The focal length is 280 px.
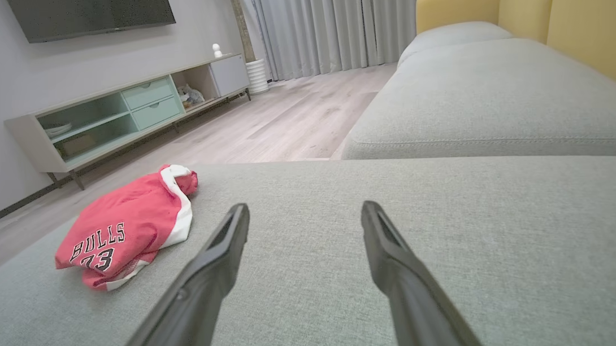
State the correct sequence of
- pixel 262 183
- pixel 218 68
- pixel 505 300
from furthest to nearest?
pixel 218 68 > pixel 262 183 > pixel 505 300

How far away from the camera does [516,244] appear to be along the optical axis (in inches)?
7.93

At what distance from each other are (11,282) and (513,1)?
7.611ft

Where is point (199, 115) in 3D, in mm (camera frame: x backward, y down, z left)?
(-2940, -599, 1150)

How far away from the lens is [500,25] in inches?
75.88

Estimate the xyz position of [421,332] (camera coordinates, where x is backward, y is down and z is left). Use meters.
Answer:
(-0.060, 0.035, -0.025)

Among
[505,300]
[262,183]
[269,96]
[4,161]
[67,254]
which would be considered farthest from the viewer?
[269,96]

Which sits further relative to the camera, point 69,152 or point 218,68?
point 218,68

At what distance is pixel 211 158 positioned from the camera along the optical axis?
5.501 ft

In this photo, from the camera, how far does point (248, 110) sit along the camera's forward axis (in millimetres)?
2694

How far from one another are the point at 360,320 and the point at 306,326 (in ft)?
0.117

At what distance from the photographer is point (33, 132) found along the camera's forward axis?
1.500m

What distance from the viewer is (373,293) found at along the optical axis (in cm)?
18.9

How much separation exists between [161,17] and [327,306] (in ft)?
9.497

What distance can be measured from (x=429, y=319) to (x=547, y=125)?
537 millimetres

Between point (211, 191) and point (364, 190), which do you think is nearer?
point (364, 190)

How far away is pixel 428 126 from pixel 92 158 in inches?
77.25

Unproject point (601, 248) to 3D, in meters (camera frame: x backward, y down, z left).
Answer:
(-0.184, 0.051, -0.201)

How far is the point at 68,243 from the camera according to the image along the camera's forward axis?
282 millimetres

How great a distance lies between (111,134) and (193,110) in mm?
663

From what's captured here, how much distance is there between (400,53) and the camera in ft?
10.729

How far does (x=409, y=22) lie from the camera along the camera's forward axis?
10.197 ft

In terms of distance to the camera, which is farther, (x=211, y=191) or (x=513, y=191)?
(x=211, y=191)
